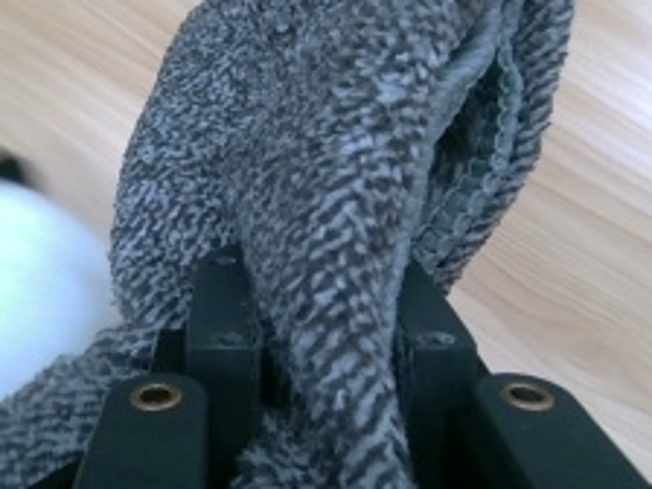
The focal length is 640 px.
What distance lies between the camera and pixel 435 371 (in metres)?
0.077

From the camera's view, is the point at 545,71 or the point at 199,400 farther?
the point at 545,71

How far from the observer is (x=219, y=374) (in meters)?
0.075

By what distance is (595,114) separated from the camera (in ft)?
0.969

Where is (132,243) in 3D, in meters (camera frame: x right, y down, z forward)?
(-0.036, 0.000, 0.114)

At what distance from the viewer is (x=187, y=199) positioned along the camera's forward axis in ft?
0.367

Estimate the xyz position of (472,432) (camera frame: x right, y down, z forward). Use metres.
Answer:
(0.016, 0.021, 0.071)

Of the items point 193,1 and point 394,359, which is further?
point 193,1

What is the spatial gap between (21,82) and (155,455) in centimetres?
28.2

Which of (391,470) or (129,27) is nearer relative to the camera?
(391,470)

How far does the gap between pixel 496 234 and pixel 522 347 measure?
1.88 inches

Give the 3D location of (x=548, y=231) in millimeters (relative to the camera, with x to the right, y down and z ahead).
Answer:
(90, -5, 272)

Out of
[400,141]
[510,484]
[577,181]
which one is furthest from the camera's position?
[577,181]

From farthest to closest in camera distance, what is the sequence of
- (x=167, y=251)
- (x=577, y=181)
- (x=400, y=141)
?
(x=577, y=181) → (x=167, y=251) → (x=400, y=141)

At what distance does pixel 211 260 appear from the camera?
0.099 meters

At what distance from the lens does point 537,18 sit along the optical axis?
11.2cm

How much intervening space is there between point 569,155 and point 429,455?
23.5cm

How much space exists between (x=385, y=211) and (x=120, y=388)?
0.039 metres

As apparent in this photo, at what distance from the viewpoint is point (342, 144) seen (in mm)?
82

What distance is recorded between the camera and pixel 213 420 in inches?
2.96

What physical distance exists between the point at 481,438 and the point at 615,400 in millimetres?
201

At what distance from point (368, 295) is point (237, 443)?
24 mm

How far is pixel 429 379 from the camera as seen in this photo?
0.078 meters
